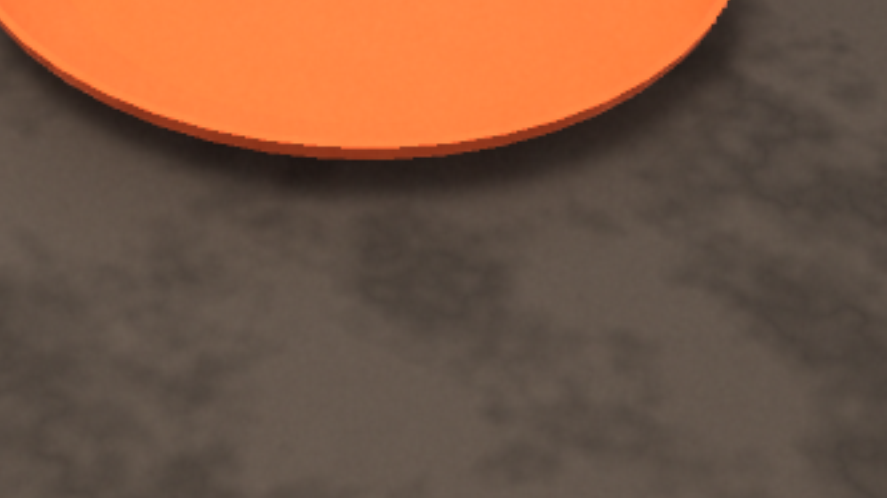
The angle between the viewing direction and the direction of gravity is 45 deg.
